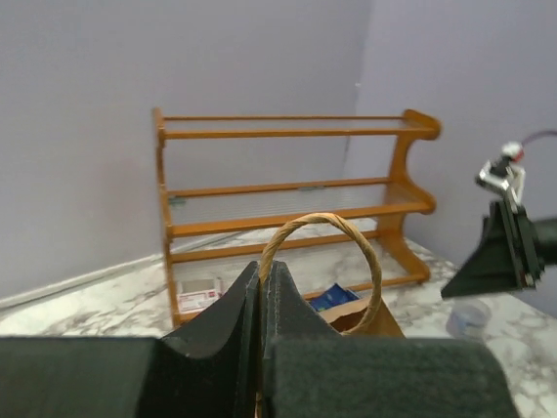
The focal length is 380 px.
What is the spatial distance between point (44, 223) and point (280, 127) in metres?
0.417

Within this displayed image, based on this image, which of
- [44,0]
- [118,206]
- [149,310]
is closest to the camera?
[44,0]

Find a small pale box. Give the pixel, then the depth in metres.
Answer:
(199, 298), 0.627 metres

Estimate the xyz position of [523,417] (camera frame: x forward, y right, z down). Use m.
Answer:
(0.509, 0.339, 0.289)

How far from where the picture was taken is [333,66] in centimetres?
89.6

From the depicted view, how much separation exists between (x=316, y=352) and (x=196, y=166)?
2.515 feet

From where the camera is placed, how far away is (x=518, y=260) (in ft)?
1.291

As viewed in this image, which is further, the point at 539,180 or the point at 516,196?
the point at 539,180

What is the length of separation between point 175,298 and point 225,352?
583mm

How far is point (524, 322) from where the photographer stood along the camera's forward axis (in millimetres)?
682

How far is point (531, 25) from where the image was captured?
674mm

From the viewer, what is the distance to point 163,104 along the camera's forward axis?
676mm

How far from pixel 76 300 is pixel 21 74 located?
1.166 ft

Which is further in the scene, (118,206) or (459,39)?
(459,39)

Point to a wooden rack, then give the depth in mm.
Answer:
(289, 186), 747 mm

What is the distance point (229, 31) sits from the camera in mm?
699

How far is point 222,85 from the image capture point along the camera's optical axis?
73.3 centimetres

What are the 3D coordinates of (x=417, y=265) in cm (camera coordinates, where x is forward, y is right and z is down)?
(76.2, 28.0, 11.3)

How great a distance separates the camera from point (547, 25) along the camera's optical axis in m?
0.656

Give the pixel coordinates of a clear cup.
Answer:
(468, 318)
